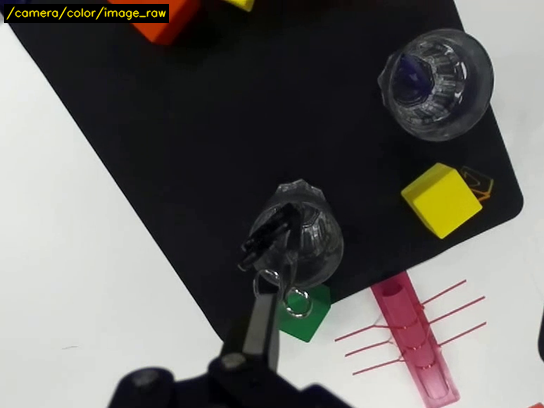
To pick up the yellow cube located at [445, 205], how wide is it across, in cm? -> 5
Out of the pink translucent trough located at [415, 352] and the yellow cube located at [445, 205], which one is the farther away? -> pink translucent trough
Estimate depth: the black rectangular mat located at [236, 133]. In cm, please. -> 48
